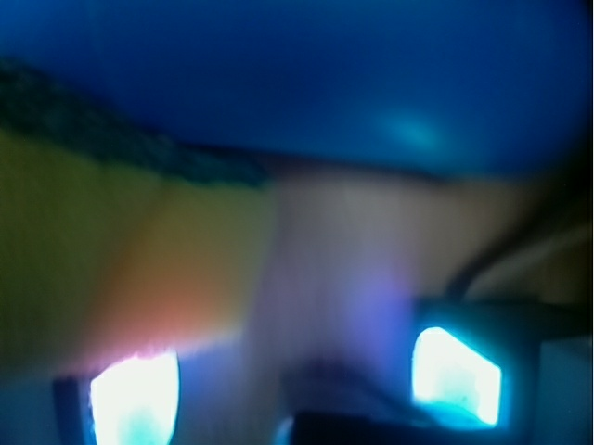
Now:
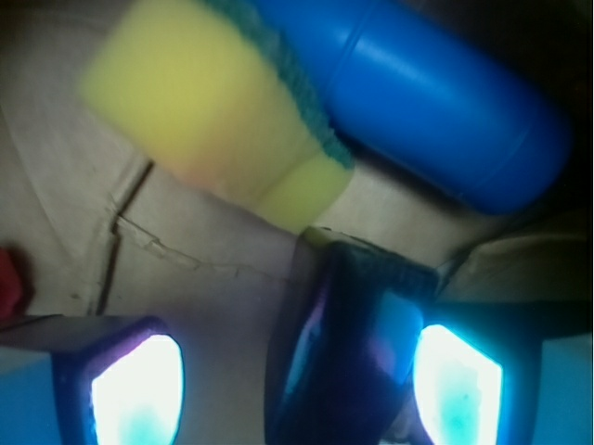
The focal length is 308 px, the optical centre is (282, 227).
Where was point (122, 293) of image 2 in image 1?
out of view
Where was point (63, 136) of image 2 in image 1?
out of view
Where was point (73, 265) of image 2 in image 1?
out of view
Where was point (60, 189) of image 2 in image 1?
out of view
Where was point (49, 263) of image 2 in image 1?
out of view
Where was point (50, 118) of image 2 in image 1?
out of view
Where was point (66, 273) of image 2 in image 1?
out of view
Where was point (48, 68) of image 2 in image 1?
out of view
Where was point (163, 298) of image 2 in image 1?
out of view
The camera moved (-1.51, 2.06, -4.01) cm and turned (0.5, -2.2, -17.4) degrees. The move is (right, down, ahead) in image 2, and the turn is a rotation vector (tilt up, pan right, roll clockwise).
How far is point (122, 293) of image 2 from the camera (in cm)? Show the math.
Match in image 1: out of view, so can't triangulate
Depth ≈ 9.4 cm
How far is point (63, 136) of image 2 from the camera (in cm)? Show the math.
Match in image 1: out of view, so can't triangulate
Depth ≈ 8.9 cm
